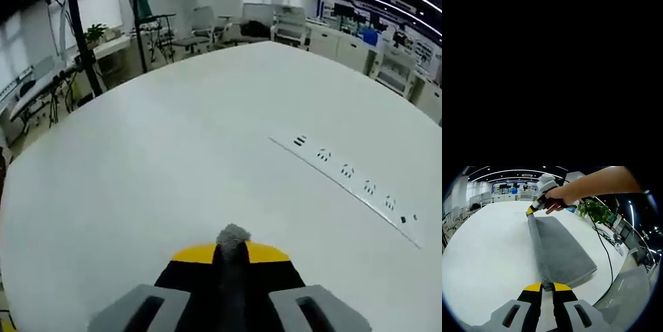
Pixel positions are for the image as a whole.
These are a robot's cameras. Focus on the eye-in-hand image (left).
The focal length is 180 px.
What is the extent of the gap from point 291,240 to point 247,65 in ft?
1.570

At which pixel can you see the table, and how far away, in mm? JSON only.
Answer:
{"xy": [154, 149], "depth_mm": 264}

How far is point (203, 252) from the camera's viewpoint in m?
0.102

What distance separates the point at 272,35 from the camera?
72.07 inches

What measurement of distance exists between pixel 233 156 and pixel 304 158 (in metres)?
0.098

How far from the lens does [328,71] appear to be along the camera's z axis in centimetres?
47.4

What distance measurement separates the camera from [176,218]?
0.192 m

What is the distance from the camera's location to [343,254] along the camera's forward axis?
5.79 inches

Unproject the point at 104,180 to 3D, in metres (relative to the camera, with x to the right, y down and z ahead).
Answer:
(-0.170, 0.022, 0.231)

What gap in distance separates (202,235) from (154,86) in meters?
0.390

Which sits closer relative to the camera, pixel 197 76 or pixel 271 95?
pixel 271 95

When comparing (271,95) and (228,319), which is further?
(271,95)

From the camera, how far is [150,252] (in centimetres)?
16.6

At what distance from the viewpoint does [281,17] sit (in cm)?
186.6

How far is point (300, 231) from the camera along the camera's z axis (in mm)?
172

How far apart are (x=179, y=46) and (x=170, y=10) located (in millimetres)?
2016

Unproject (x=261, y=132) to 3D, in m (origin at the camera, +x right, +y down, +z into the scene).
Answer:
(0.062, -0.051, 0.275)

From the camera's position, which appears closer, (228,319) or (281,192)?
(228,319)
